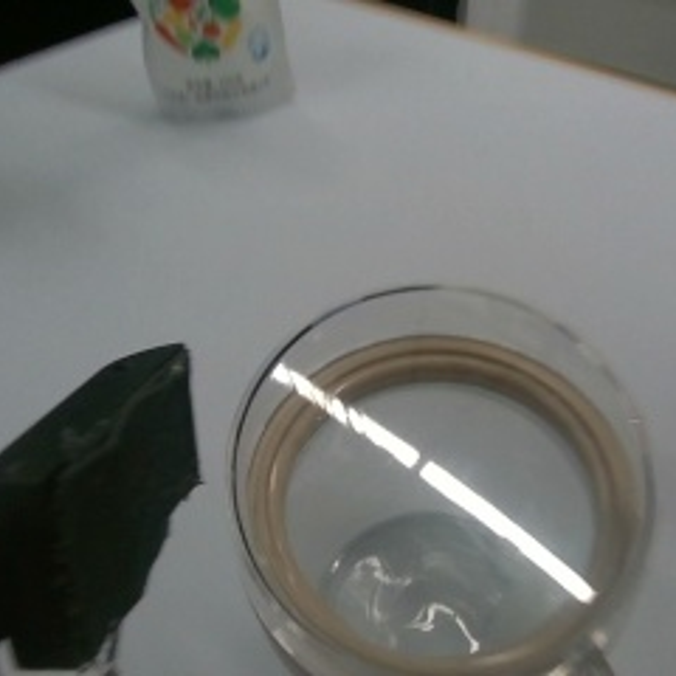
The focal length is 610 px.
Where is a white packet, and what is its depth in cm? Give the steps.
Position in the image: (215, 54)
Endpoints: (145, 61), (282, 47)
Size in the image = √((282 − 145)² + (61 − 47)²) = 138 px
True size ≈ 8.4 cm
Depth = focal length × true size / size in the image = 610 × 8.4 / 138 = 37.1 cm
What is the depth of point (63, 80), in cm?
44.0
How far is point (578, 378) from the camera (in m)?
0.251
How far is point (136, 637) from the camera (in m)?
0.190
